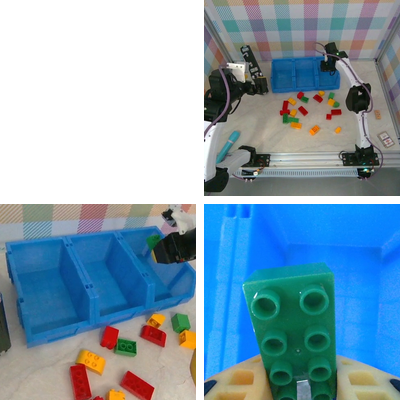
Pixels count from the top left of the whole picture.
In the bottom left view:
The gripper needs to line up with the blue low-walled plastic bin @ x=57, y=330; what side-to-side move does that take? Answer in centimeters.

Roughly 5.0 cm to the left for the blue low-walled plastic bin @ x=57, y=330.

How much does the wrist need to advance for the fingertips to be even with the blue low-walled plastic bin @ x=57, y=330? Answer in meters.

Still 0.294 m.

